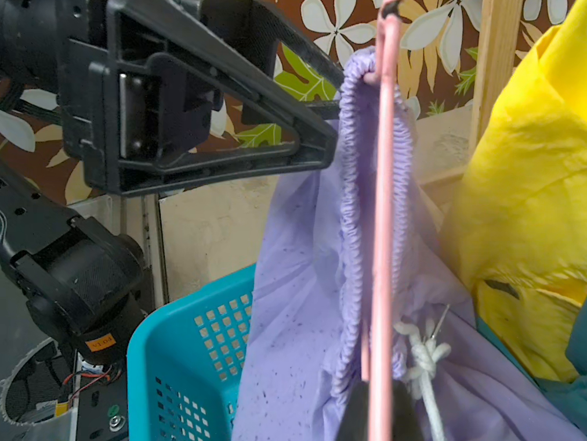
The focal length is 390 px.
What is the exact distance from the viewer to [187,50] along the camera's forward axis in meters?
0.14

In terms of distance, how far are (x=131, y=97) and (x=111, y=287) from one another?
29.8 centimetres

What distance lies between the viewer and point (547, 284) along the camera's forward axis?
0.21m

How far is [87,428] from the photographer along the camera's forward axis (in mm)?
431

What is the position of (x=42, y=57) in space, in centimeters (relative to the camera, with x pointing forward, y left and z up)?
(18.0, 10.0, 6.4)

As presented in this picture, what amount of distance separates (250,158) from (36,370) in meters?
0.45

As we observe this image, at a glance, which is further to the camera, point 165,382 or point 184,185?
point 165,382

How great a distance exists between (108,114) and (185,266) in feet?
1.46

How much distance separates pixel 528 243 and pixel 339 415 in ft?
0.41

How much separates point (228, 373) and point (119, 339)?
11.7 cm

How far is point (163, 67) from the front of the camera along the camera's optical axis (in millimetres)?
137

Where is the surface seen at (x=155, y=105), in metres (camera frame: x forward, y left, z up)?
(0.149, 0.047, 0.039)

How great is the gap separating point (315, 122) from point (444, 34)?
740 millimetres

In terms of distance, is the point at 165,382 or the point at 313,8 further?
the point at 313,8

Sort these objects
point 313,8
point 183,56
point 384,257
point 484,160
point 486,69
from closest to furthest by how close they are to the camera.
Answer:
point 384,257 < point 183,56 < point 484,160 < point 486,69 < point 313,8

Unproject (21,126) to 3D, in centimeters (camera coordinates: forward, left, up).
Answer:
(62.1, 36.5, 12.6)

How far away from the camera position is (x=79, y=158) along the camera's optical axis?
0.16 m

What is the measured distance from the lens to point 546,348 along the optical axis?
0.26 metres

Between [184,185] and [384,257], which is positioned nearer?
[384,257]

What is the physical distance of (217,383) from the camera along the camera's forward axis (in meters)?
0.43

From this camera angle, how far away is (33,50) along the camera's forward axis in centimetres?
17.9

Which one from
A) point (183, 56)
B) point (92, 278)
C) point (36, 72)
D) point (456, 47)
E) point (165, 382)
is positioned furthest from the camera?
point (456, 47)

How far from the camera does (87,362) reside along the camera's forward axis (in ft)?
1.55
